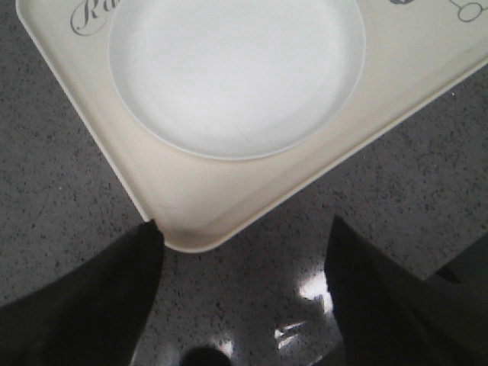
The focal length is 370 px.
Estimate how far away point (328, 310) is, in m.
0.24
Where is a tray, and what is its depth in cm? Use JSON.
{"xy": [425, 45], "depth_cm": 28.9}
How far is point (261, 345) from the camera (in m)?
0.24
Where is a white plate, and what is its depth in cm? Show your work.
Position in the image: (229, 79)
Edges: (113, 79), (357, 79)
Size in pixels = 357 - 113 = 244 px
Physical size ≈ 17.6 cm
Distance = focal length * physical size / size in pixels = 370 * 17.6 / 244 = 26.7 cm
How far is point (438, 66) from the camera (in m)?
0.28
